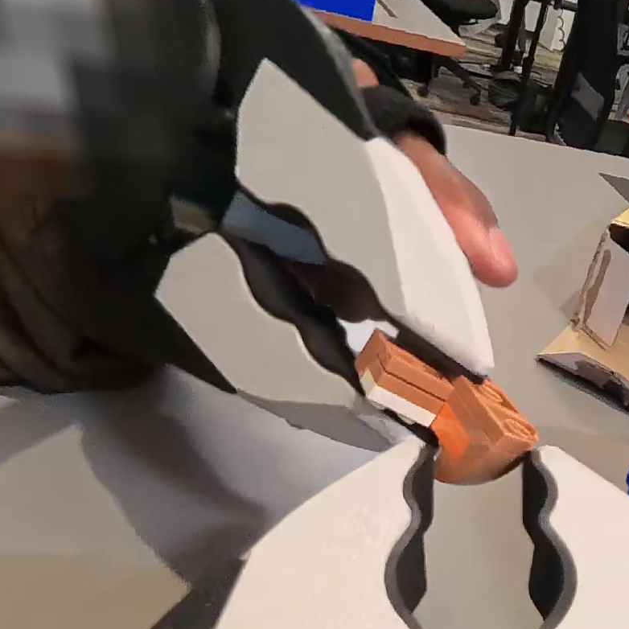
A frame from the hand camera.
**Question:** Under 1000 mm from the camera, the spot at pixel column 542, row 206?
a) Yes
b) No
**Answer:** a

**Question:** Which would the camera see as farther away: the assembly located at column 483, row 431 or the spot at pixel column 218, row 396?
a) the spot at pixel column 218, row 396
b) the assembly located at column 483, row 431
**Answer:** a

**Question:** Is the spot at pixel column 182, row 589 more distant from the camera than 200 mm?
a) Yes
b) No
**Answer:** a

